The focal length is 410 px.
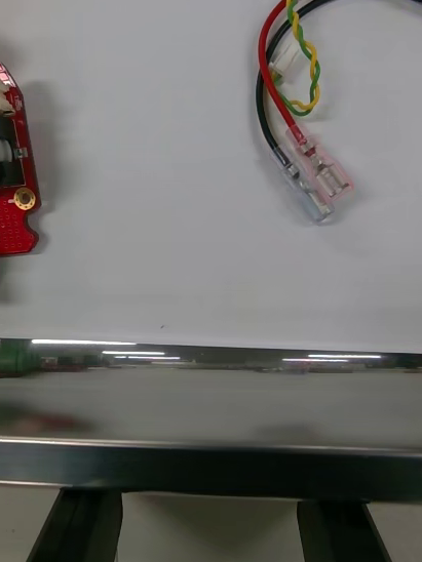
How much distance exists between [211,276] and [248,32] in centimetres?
6.9

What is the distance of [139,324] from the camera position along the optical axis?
116mm

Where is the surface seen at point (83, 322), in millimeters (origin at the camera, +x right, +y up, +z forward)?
(-37, -12, 118)

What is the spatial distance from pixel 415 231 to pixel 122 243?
0.265 feet

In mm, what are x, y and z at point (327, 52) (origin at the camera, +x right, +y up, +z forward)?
(32, 63, 109)

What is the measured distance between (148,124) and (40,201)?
1.52 inches

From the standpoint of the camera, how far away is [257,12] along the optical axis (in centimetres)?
11.0

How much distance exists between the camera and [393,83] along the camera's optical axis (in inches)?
4.24

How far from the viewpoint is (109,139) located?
0.379 ft

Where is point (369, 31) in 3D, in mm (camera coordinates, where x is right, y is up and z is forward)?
(43, 68, 108)

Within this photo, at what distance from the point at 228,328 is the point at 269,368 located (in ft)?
0.052

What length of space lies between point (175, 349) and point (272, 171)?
5.7cm

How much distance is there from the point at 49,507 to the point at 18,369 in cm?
4.2

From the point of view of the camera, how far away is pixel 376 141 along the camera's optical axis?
108 millimetres

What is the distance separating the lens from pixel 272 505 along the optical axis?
116 millimetres

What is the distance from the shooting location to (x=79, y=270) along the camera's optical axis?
0.117 m

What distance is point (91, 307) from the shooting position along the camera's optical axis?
117 mm

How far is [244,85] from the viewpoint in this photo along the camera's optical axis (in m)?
0.111
